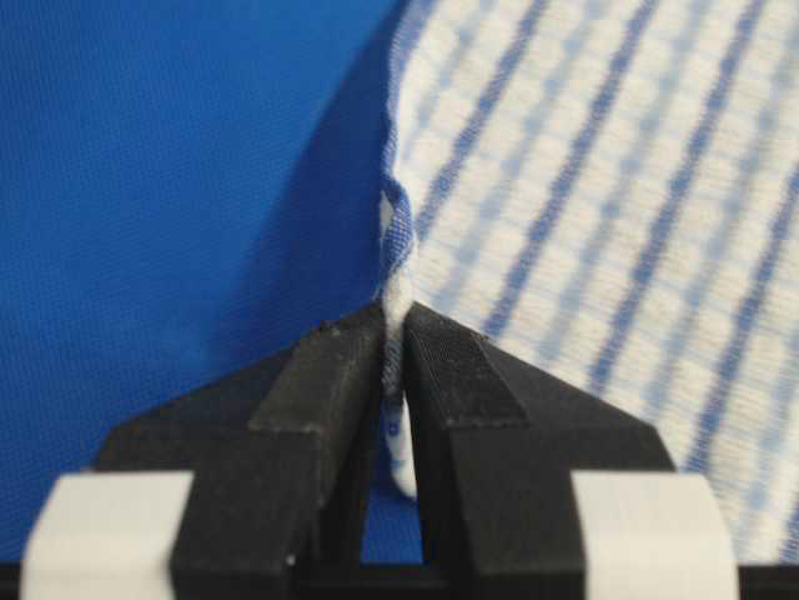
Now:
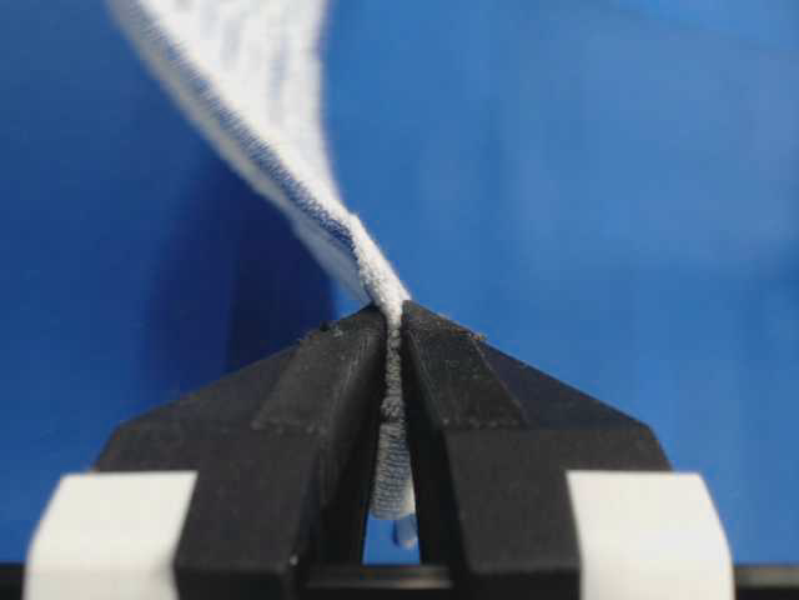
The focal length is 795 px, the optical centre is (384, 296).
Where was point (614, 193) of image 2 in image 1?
out of view
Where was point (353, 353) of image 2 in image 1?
on the gripper
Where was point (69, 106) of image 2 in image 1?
out of view
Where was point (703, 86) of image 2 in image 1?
out of view
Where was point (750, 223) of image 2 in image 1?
out of view
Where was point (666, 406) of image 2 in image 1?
out of view
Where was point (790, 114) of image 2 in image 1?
out of view
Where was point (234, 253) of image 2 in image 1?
out of view
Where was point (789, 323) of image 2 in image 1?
out of view
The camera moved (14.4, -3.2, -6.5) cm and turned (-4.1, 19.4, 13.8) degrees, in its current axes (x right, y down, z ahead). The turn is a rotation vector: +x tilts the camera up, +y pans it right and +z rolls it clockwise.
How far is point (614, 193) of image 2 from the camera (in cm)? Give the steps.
Match in image 1: out of view, so can't triangulate
Estimated depth ≈ 34.8 cm
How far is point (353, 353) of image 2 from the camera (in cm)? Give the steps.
Match in image 1: it moves with the camera, so can't triangulate
Estimated depth ≈ 11.4 cm
